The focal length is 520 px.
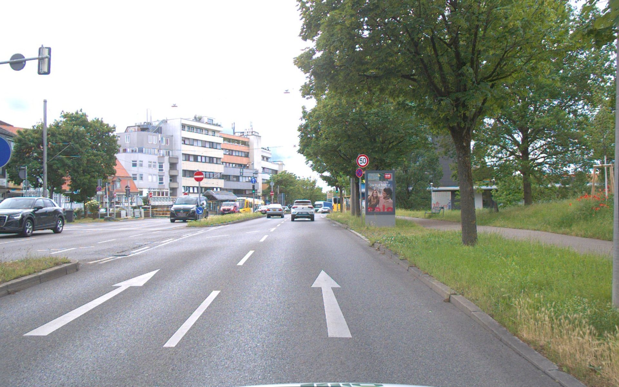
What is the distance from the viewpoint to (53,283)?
8.76 metres

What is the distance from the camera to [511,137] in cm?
3028

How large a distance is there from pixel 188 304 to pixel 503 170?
2226cm

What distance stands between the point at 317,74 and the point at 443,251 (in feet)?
16.2

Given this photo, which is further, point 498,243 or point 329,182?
point 329,182

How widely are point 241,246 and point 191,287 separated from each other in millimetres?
6975

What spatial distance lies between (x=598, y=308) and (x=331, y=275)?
5.11 m

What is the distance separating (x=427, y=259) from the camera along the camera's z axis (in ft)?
33.8

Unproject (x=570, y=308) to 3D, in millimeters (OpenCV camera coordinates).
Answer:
(2808, 1236, 5703)

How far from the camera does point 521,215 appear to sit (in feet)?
76.7

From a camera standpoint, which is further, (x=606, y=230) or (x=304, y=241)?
(x=304, y=241)

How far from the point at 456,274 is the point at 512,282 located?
4.54 ft

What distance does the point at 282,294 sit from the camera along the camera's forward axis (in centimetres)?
795

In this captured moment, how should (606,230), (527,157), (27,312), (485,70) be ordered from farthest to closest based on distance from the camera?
1. (527,157)
2. (606,230)
3. (485,70)
4. (27,312)

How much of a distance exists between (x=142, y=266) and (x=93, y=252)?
156 inches

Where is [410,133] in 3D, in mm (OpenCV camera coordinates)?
(4827, -2716, 26067)

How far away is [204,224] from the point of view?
28825 mm

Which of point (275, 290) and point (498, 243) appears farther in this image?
point (498, 243)

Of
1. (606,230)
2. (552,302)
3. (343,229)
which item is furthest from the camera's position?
(343,229)

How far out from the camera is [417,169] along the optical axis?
71.8 metres

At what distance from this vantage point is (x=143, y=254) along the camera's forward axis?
13.4 metres

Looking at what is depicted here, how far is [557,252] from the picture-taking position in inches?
384

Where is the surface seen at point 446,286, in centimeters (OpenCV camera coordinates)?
(201, 140, 795)
